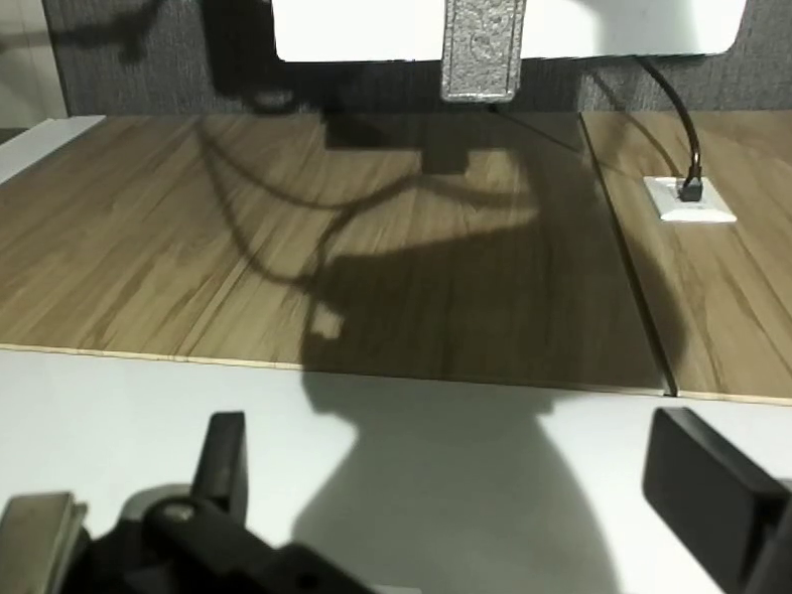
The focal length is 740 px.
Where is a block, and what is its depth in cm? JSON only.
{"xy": [483, 51], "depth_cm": 50.0}
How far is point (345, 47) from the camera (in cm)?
52.0
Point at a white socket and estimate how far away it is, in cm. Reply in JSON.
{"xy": [691, 212], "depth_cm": 92.4}
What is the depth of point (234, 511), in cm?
14.0
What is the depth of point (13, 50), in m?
1.54
